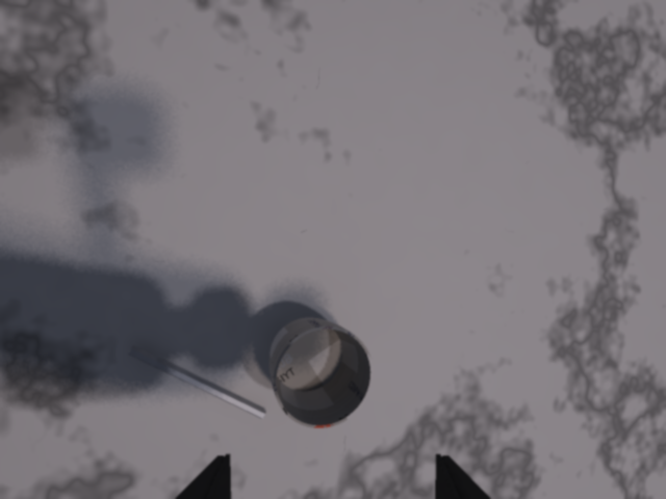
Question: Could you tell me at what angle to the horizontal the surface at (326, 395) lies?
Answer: 83 degrees

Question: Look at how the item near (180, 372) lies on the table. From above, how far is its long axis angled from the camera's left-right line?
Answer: 32 degrees

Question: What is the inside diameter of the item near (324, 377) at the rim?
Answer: 42 mm

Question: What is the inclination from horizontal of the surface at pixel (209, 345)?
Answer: 0 degrees

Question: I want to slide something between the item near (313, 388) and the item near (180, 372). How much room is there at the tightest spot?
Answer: 14 mm

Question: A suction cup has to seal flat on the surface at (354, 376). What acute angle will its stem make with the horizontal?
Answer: 4 degrees

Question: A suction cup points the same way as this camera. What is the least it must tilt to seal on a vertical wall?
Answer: 74 degrees

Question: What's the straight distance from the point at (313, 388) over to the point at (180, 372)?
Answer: 66 mm

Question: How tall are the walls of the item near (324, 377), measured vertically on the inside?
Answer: 34 mm

